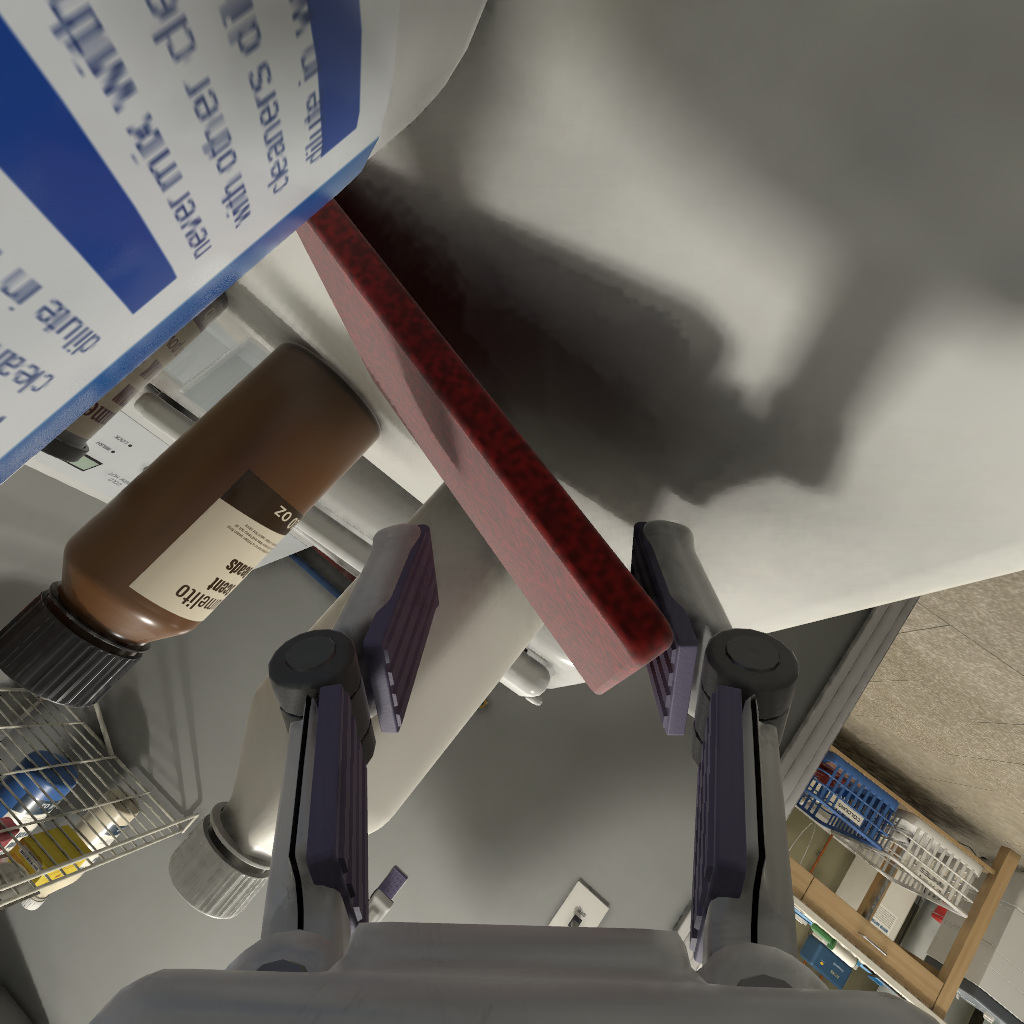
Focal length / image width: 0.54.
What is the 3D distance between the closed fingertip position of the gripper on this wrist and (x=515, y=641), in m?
0.106

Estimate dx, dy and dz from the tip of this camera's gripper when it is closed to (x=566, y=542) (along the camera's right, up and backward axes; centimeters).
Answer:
(0.5, 1.4, 3.6)

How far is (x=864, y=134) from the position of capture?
60 mm

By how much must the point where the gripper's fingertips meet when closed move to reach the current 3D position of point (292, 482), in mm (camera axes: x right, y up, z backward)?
(-116, 34, -156)

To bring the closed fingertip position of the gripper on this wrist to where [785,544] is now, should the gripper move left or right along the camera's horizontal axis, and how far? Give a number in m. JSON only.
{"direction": "right", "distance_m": 0.060}

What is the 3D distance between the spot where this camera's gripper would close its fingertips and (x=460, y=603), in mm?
89

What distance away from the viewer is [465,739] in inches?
43.98

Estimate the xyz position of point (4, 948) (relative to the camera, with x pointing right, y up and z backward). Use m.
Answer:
(-0.897, -0.772, -1.012)

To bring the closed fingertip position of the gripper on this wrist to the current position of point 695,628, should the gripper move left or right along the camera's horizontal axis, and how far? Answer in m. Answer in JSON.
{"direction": "right", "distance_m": 0.030}

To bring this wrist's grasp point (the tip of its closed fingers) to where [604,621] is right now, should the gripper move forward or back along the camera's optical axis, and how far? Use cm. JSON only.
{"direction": "back", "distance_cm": 3.8}

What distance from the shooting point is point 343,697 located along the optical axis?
0.311 ft

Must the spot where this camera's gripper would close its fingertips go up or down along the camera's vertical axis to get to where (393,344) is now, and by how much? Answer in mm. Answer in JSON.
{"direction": "up", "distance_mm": 56}

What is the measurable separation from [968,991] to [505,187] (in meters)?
4.083

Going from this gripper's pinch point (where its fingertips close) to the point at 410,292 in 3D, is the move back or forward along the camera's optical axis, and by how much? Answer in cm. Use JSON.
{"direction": "forward", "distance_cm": 2.9}

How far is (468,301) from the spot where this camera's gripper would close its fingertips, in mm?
75

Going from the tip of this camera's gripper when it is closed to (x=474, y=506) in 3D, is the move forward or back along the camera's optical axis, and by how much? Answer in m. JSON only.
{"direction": "forward", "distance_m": 0.036}

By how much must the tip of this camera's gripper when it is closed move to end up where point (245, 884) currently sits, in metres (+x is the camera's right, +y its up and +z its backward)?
(-0.105, -0.121, -0.081)

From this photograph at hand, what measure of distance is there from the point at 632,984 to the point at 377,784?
18.5 centimetres

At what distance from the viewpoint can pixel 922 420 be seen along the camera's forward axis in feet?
0.271

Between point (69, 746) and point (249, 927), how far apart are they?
45.7cm
